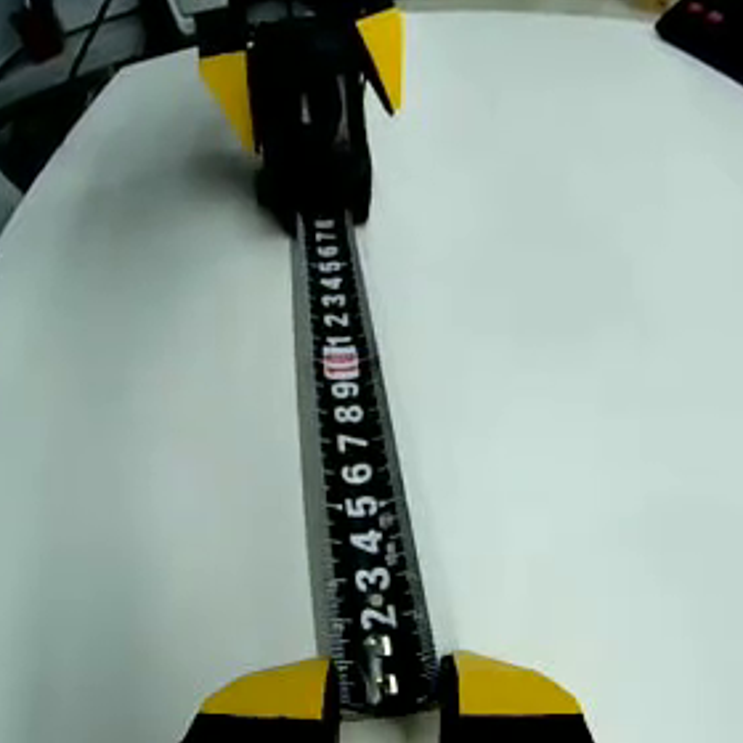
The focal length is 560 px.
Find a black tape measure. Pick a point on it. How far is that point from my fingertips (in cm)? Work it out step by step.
Where the fingertips would meet: at (408, 637), depth ~ 12.5 cm
Black tape measure: at (380, 648), depth ~ 11.5 cm
Ahead = object depth - fingertip depth = 11.5 - 12.5 = -1.0 cm
Right of the fingertips ~ -0.6 cm
Down from the fingertips ~ -0.2 cm
Straight-line distance = sqrt(ahead**2 + right**2 + down**2) = sqrt((-1.0)**2 + (-0.6)**2 + (-0.2)**2) = 1.2 cm
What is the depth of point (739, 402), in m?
0.16
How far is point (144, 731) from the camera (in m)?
0.11
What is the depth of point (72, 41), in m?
0.98
